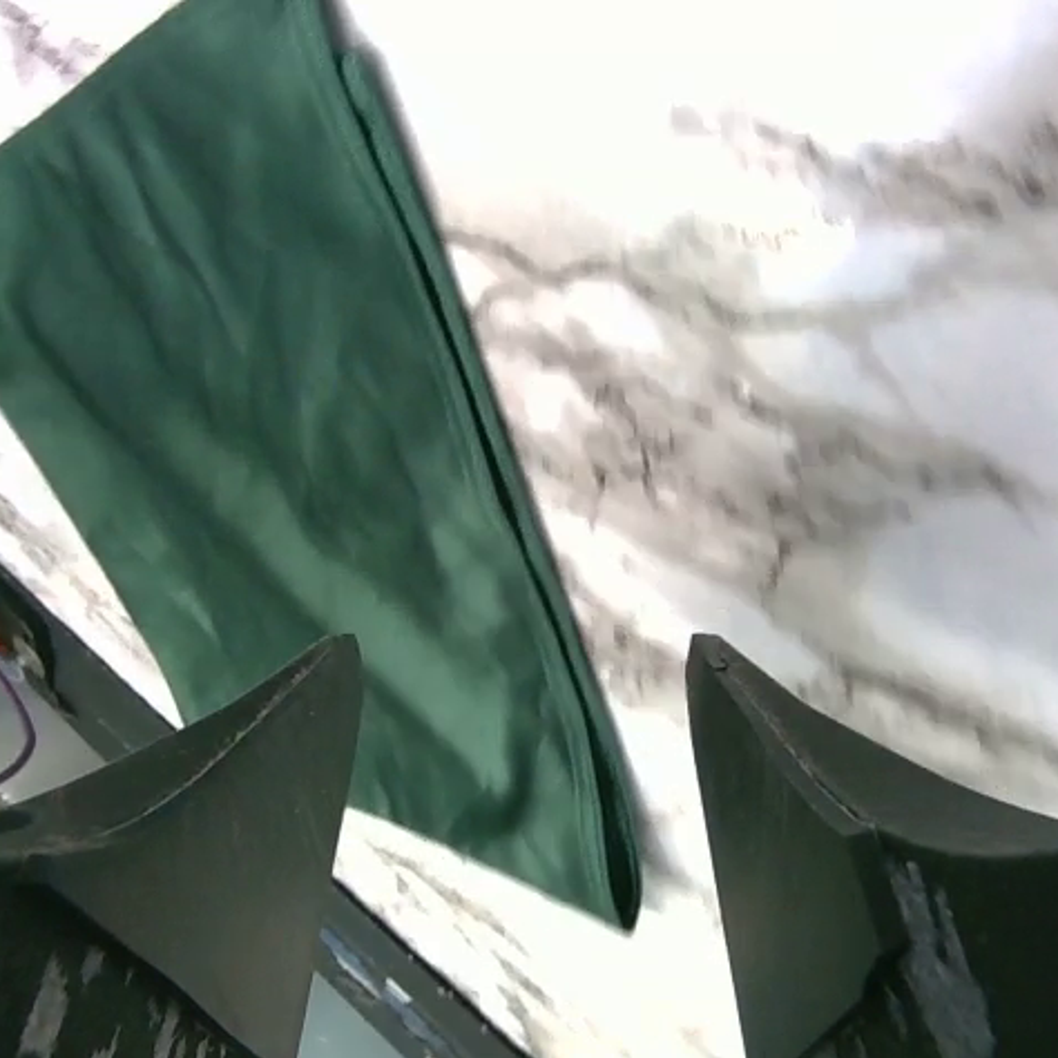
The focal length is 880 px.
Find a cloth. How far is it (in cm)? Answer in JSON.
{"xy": [190, 284], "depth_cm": 23.9}
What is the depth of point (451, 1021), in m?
0.432
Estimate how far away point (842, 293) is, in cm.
13.5
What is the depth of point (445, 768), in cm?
28.1
